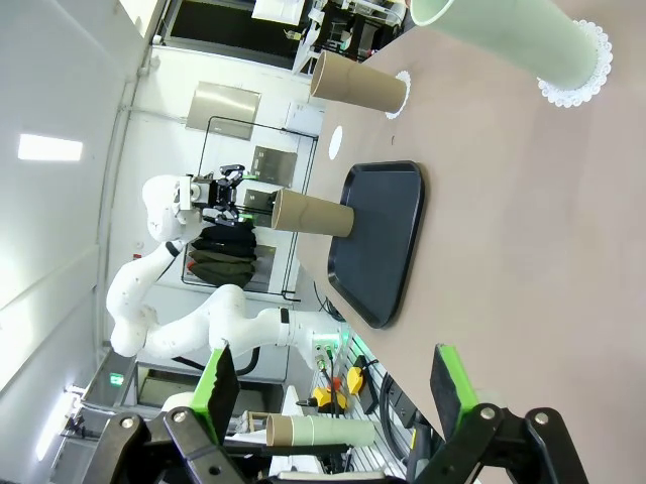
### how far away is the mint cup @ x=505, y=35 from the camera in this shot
0.212 metres from the camera.

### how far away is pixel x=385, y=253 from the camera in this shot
0.594 metres from the camera.

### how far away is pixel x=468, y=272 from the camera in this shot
0.387 metres from the camera.

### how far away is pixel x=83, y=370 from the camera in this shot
3.639 metres from the camera.

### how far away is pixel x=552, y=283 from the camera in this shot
0.272 metres from the camera.

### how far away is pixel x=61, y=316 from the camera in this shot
2.899 metres from the camera.

